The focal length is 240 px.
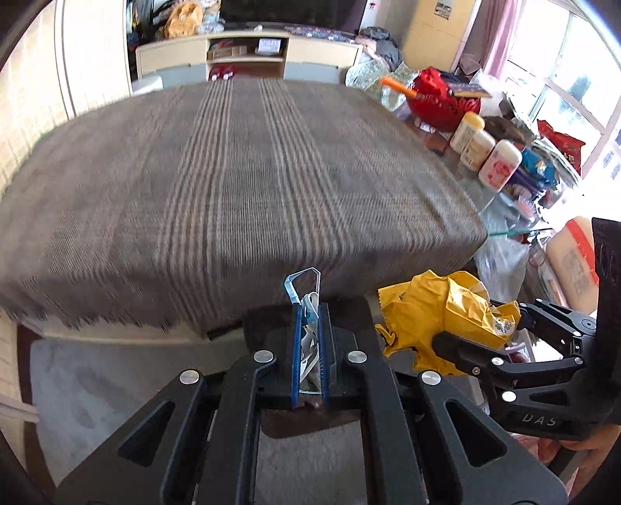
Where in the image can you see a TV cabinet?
(248, 54)

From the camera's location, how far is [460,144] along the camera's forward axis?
411 mm

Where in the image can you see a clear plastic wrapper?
(305,288)

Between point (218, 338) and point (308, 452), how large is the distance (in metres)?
0.325

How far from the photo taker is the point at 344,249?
22.2 cm

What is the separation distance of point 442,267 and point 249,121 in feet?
1.223

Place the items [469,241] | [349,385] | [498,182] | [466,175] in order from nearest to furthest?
[349,385], [469,241], [498,182], [466,175]

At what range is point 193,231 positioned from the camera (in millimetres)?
200

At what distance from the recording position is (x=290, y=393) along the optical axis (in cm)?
6.5

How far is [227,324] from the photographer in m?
0.466

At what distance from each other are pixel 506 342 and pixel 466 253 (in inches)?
8.24

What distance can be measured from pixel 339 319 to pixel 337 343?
26.4 centimetres

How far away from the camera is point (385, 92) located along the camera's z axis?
125.4 cm

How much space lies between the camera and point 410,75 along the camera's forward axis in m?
1.219

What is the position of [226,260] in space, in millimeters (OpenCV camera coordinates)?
(-72, 8, 194)

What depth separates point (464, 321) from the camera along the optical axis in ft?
0.402

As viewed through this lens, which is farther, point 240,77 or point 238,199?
point 240,77

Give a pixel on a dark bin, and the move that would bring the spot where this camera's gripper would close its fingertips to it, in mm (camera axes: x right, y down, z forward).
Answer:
(311, 420), offset (0, 184, 122)

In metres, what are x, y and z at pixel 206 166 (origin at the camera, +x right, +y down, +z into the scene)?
(-0.125, -0.100, 0.254)

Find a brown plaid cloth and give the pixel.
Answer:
(233,163)

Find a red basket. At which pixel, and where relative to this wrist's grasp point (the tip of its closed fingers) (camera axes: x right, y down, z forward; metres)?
(443, 97), offset (0.301, -0.383, 0.272)

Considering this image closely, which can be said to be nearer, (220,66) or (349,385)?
(349,385)
